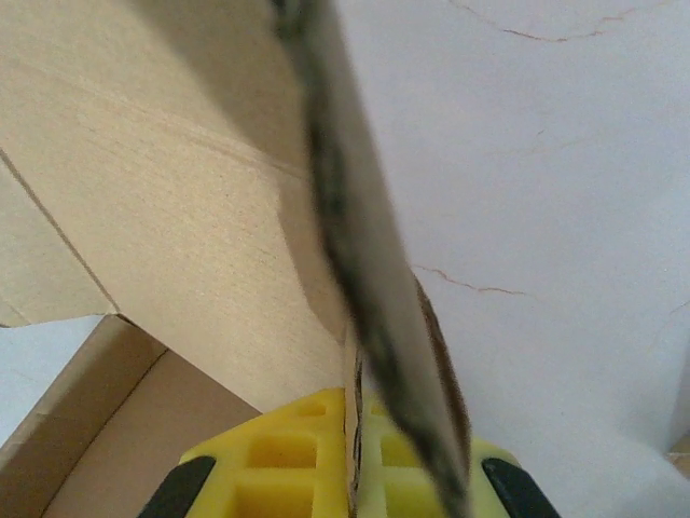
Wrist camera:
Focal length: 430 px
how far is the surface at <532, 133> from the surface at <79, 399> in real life Looks like 30.2 cm.
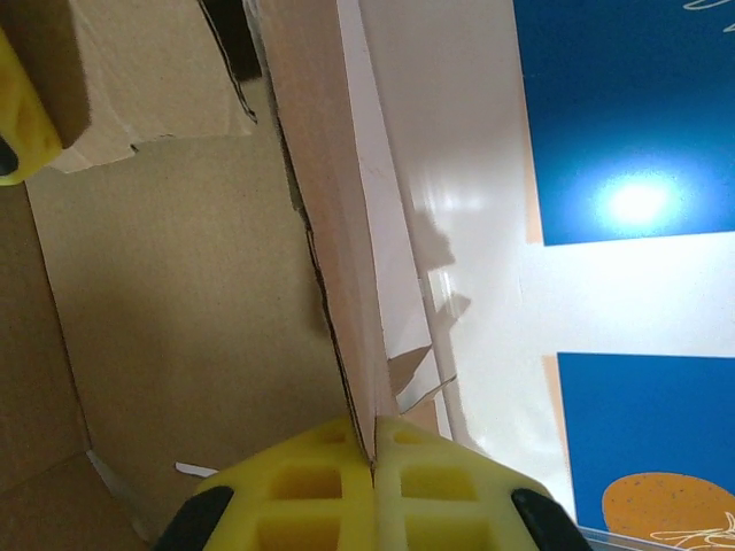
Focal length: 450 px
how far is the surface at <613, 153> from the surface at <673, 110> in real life Looks like 5.3 cm.
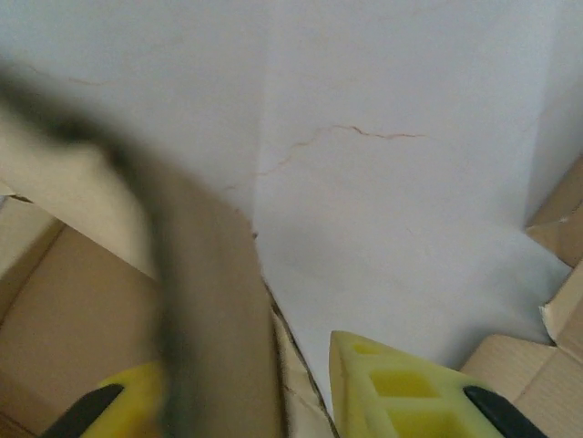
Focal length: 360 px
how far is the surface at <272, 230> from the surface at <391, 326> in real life Looks like 10.4 cm.
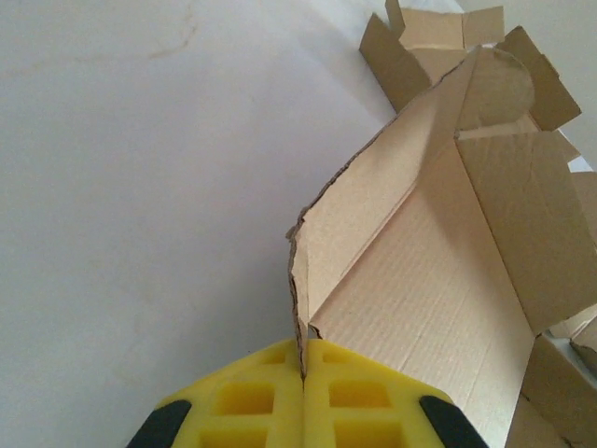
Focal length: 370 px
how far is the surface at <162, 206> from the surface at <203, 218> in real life Looks like 2.6 cm.
